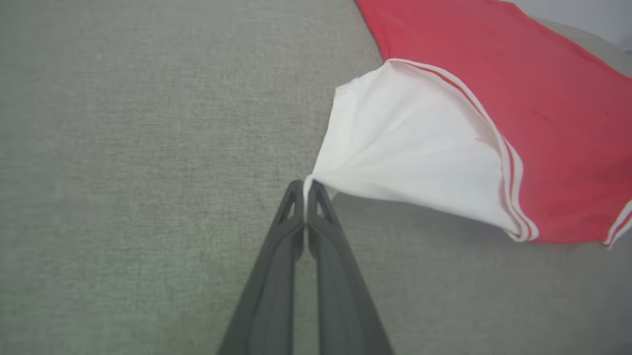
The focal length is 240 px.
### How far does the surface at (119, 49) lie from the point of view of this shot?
Approximately 18.7 cm.

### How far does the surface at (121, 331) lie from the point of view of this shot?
Approximately 11.0 cm.

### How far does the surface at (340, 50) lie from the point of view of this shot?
Approximately 22.1 cm.

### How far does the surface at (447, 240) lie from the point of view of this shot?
Approximately 15.5 cm.

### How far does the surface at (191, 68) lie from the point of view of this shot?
Approximately 18.4 cm.

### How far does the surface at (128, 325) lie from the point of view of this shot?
Approximately 11.1 cm.

